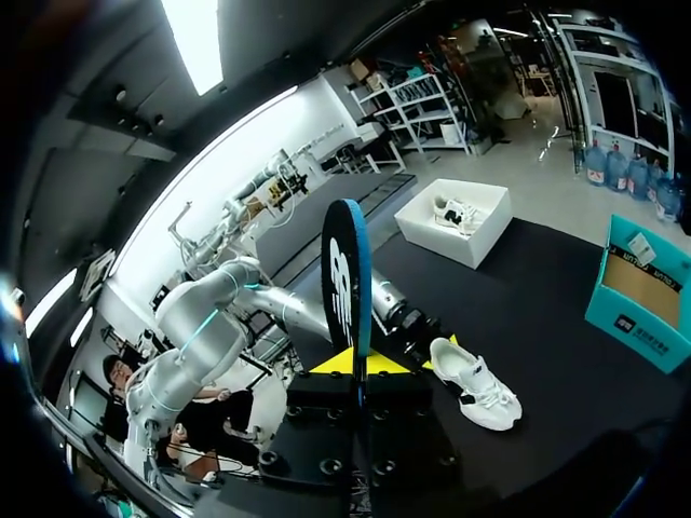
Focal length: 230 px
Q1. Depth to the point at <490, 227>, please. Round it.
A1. Around 0.7 m

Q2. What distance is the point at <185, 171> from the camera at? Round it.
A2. Around 3.2 m

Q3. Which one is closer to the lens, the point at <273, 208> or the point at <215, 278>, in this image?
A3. The point at <215, 278>

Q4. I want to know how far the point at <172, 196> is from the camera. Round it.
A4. Around 3.3 m

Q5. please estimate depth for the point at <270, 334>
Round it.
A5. Around 1.9 m

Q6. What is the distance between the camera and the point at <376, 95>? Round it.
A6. Around 3.7 m

